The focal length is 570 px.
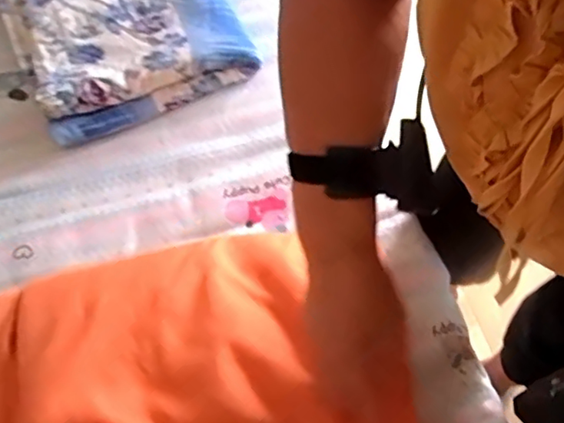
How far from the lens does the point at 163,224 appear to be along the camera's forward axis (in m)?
0.840

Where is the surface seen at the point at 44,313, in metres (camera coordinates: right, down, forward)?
(-0.244, 0.111, 0.640)

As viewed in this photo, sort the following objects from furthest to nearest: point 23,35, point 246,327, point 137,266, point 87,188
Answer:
1. point 23,35
2. point 87,188
3. point 137,266
4. point 246,327

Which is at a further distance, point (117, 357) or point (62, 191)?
point (62, 191)

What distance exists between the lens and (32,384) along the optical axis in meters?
0.582

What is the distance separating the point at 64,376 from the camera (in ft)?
1.869

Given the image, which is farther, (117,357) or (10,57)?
(10,57)

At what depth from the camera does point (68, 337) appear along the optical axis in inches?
23.79

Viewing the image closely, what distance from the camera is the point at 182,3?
3.110ft

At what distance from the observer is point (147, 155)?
0.904 m

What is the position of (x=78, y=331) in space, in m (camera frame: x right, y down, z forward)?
(-0.199, 0.123, 0.603)

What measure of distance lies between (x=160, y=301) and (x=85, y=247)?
0.268 meters

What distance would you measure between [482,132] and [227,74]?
0.662m

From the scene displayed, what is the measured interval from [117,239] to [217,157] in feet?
0.604

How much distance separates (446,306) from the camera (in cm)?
74.9

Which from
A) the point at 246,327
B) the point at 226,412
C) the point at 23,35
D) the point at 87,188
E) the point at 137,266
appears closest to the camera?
the point at 226,412

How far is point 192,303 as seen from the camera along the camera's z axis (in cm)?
60.2

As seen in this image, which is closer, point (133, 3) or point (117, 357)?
point (117, 357)

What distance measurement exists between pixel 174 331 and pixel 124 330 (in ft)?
0.160

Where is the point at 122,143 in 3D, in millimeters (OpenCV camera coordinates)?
(-229, -95, 913)

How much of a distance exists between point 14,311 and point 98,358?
15.7 cm

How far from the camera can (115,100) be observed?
2.954 feet

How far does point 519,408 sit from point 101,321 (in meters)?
0.408
